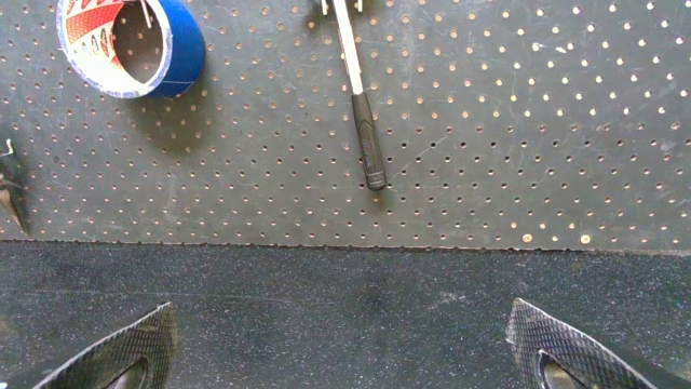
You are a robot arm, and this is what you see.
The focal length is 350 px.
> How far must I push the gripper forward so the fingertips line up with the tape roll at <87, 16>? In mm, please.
228 millimetres or so.
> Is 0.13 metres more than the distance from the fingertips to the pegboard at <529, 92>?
No.
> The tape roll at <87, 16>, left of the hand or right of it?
The answer is left.
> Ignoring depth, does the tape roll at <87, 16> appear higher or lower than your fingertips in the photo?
In the photo, the tape roll at <87, 16> appears higher than the fingertips.
